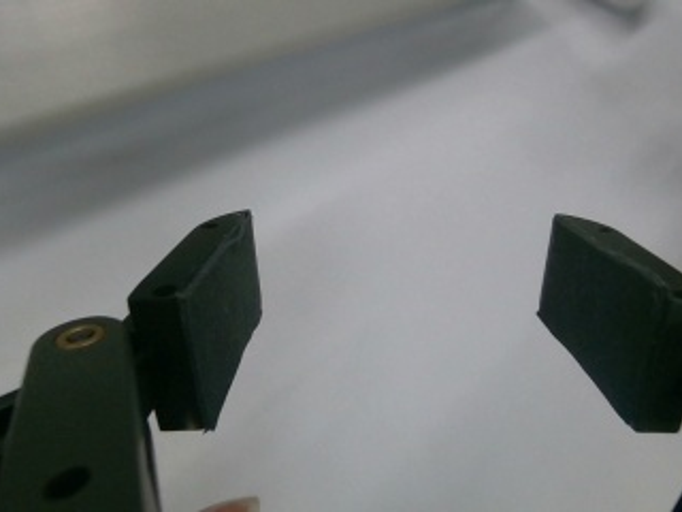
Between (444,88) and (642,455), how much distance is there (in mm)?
227

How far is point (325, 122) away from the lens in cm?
24.8

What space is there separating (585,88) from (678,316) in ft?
1.04

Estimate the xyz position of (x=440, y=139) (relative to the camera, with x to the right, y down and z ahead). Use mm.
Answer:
(58, -67, 265)

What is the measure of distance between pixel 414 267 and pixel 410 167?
60mm

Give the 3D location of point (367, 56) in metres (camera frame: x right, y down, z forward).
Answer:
(0.016, -0.121, 0.279)

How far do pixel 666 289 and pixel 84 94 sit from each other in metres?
0.22

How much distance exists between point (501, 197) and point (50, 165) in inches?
8.66

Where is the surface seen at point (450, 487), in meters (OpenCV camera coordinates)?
(0.044, 0.092, 0.180)

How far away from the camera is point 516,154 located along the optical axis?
0.28 metres

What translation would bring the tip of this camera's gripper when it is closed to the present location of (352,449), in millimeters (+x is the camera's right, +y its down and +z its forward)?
(-7, 79, 71)

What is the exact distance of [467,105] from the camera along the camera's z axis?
28.4cm

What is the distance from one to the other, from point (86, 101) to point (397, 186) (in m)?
0.15

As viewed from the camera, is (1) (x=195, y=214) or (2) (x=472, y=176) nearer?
(1) (x=195, y=214)

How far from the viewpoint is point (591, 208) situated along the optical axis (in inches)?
10.75

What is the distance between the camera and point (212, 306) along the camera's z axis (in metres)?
0.08

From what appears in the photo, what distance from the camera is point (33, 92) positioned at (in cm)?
19.7

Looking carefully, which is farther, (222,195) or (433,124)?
(433,124)

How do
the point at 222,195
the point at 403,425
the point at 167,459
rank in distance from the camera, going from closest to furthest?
the point at 167,459
the point at 403,425
the point at 222,195

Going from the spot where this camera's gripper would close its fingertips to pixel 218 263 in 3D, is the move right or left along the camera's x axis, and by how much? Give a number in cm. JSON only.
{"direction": "left", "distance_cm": 3.4}

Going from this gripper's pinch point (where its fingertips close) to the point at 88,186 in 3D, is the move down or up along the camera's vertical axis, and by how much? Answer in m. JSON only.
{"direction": "up", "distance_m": 0.024}

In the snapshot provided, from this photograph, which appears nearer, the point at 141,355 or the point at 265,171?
the point at 141,355

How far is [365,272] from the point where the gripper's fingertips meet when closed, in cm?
10.8

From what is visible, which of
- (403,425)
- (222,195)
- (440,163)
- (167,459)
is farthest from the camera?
(440,163)

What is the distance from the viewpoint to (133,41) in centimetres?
22.1

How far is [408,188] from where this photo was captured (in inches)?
9.55

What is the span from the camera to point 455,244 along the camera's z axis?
235 mm
